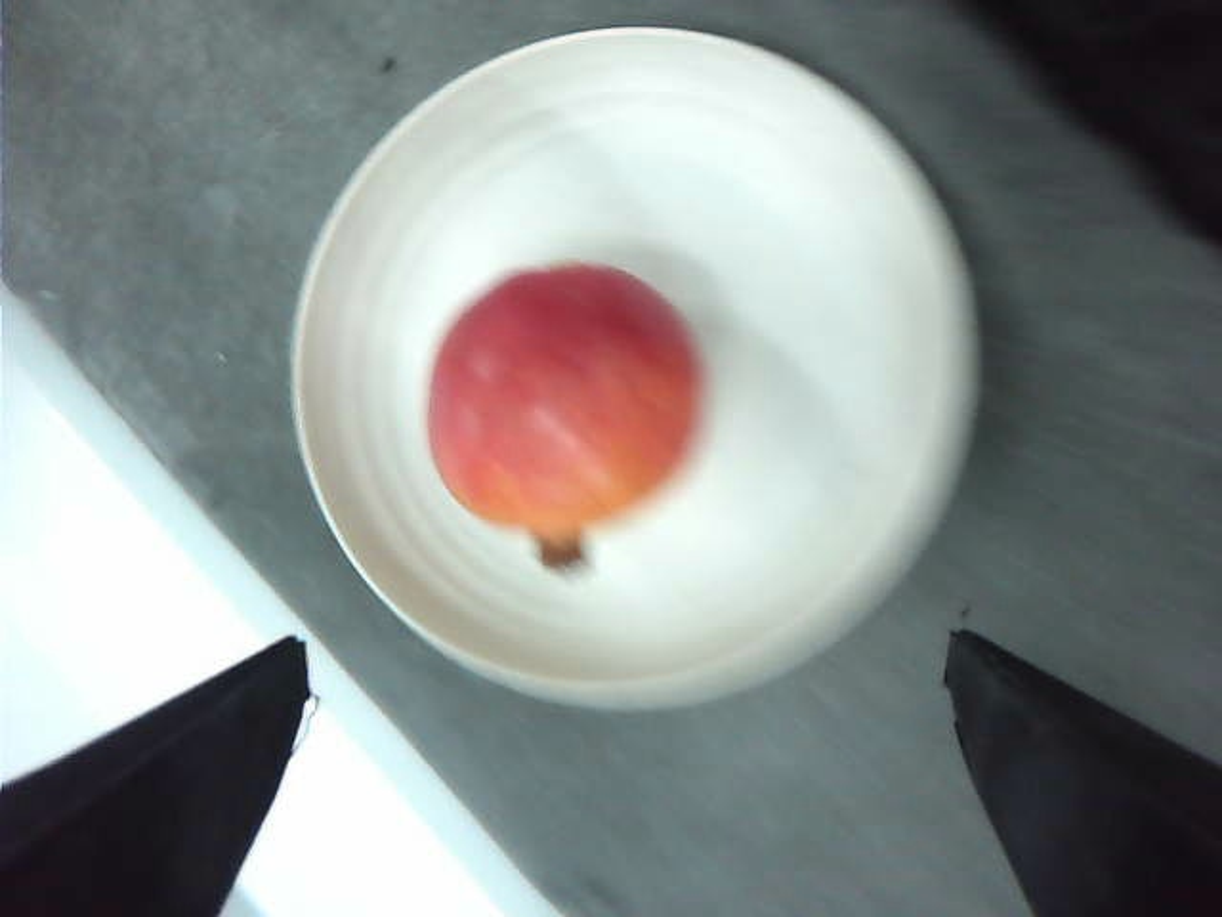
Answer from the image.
**The pomegranate — how wide is it in reality? Roughly is fine.**
About 8 centimeters

**The pomegranate and the white plate: which one is nearer to the camera?**
The pomegranate

